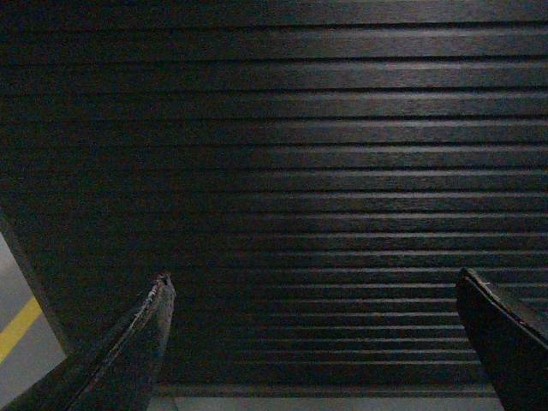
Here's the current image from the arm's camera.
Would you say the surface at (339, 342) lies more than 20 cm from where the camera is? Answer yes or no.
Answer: Yes.
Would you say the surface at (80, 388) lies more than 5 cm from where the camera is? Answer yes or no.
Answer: Yes.
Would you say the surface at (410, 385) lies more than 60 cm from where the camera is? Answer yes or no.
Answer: No.
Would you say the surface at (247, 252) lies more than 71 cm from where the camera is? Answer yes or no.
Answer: No.
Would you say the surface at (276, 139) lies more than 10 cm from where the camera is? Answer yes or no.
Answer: Yes.
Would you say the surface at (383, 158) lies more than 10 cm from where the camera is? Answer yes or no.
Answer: Yes.
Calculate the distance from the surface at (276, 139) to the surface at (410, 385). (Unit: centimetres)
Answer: 37.0 cm.
